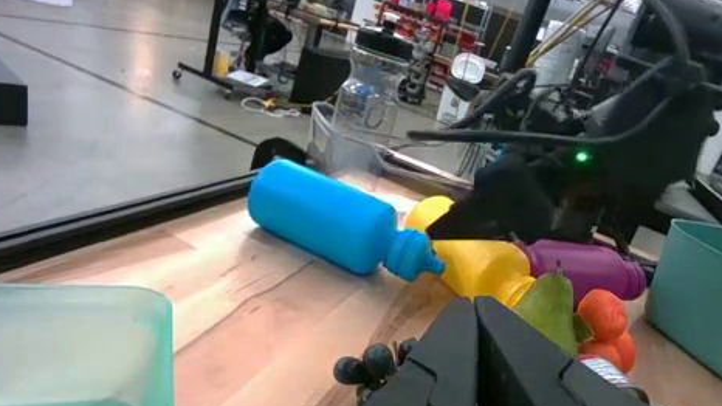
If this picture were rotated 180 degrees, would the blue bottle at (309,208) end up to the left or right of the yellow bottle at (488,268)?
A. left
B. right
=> B
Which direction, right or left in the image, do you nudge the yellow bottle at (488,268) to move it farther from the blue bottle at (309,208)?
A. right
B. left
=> A
